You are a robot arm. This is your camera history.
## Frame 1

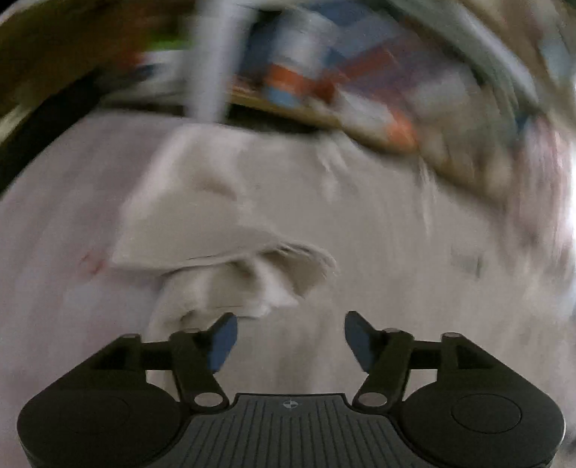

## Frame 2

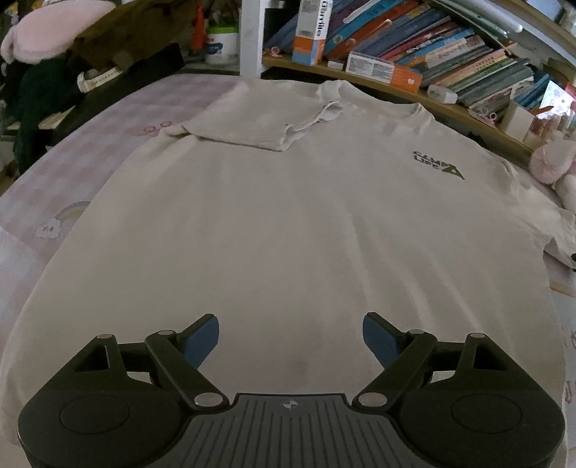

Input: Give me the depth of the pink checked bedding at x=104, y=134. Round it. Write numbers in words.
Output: Thirty-three centimetres
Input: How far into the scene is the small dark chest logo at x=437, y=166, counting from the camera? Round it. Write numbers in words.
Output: Thirty-three centimetres
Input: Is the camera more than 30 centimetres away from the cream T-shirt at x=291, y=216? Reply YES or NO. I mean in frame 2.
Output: NO
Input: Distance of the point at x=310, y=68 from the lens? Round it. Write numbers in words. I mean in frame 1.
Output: Thirty-four centimetres
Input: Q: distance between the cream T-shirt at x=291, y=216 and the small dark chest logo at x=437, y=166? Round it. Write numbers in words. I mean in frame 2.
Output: Twenty-three centimetres
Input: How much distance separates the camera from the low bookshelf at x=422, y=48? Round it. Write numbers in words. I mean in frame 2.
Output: Forty-two centimetres
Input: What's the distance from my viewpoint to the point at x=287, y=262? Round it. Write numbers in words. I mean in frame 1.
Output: Twenty centimetres
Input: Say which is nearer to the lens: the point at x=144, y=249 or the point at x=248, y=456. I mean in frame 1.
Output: The point at x=248, y=456
